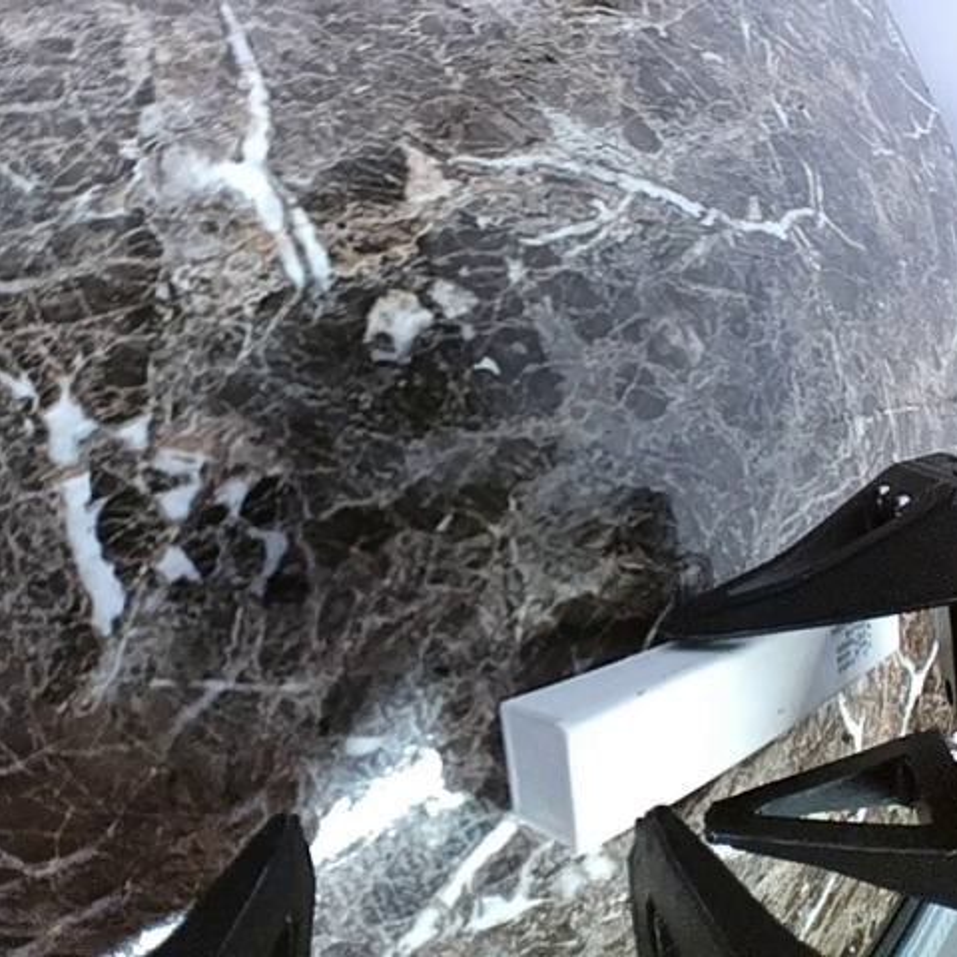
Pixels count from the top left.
Prompt: Is the gripper currently to the right of the white box at (615,742), so that it must move left? Reply YES or NO.
Response: NO

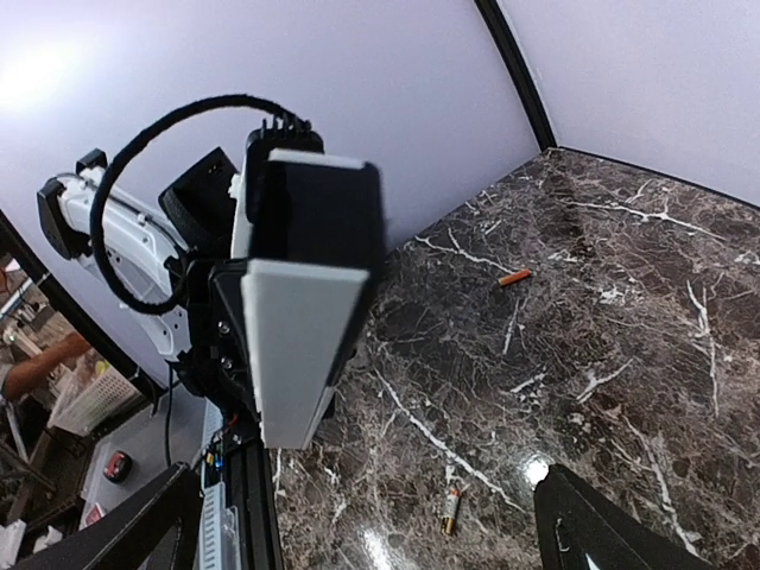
Prompt: Is the gripper currently to the right of the battery at (453,499), so that it must move left? Reply YES or NO.
Response: NO

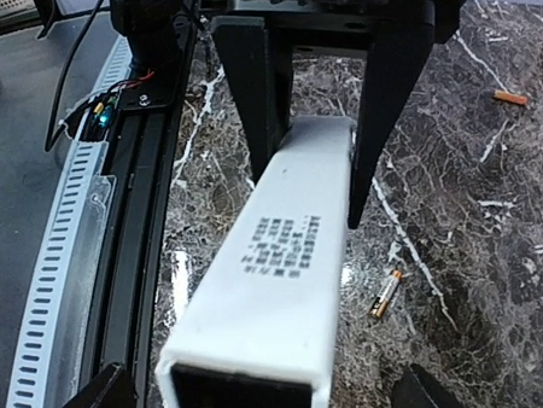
Prompt: Is the gripper currently to the right of the battery at (380,304), so that it must move left? Reply YES or NO.
Response: NO

